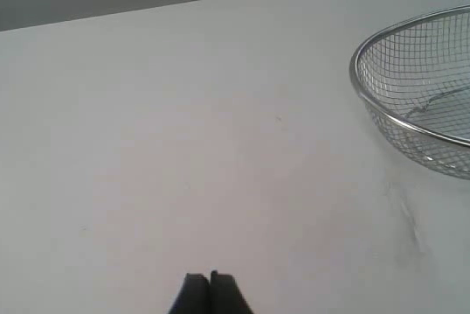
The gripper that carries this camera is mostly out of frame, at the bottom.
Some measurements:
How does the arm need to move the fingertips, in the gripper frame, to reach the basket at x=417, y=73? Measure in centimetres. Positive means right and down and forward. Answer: 21, -3, 34
